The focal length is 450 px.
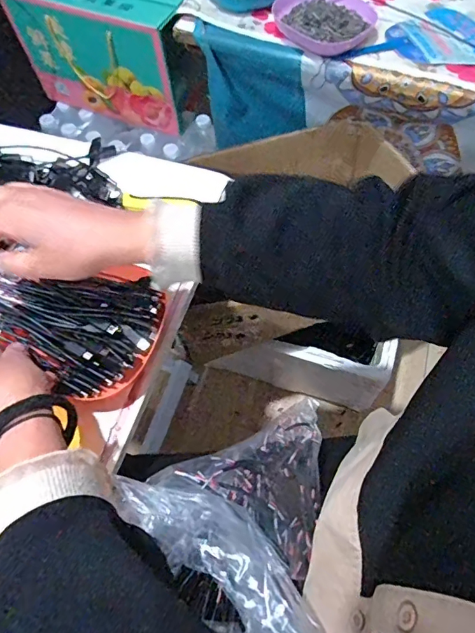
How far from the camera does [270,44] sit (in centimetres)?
63.4

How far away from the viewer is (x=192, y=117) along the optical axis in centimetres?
102.5

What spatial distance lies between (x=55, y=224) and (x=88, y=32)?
0.689 metres

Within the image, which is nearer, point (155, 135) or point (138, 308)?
point (138, 308)

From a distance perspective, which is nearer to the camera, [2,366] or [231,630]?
[231,630]

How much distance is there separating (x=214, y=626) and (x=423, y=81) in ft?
2.175

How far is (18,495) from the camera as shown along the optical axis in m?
0.281

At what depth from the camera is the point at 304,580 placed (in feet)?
1.110

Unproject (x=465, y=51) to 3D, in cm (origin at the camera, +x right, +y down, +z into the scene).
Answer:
(33.9, -39.6, 60.1)

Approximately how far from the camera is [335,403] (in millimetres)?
917

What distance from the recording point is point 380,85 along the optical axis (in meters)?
0.612

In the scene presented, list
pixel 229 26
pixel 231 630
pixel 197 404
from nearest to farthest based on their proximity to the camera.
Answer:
1. pixel 231 630
2. pixel 229 26
3. pixel 197 404

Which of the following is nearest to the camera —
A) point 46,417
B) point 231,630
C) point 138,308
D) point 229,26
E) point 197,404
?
point 231,630

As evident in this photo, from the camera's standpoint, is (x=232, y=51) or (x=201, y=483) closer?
(x=201, y=483)

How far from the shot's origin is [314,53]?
61.7cm

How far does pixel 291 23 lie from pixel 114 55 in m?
0.412

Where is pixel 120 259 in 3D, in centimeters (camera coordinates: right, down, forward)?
(-8.3, -4.4, 35.1)

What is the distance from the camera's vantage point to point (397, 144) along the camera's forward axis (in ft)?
2.447

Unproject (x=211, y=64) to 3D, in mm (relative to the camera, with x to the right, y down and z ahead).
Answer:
(-36, -394, 690)

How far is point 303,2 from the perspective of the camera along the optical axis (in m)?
0.649

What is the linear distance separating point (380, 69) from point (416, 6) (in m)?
0.167

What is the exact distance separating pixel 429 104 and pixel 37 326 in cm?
58.8

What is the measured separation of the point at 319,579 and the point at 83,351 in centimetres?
26.4
